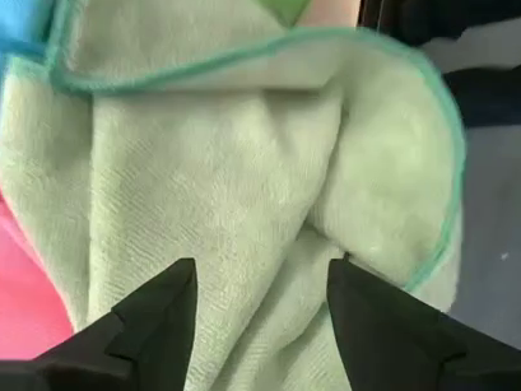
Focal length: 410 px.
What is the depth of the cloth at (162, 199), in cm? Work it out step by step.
Physical size ≈ 19.3 cm
Edge pixels: (2, 192), (459, 213)
Size in pixels = √((459 - 2)² + (213 - 192)²) = 457 px
Distance = focal length × physical size / size in pixels = 410 × 19.3 / 457 = 17.3 cm
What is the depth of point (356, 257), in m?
0.193
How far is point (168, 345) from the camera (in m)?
0.074
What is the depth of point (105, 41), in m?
0.162
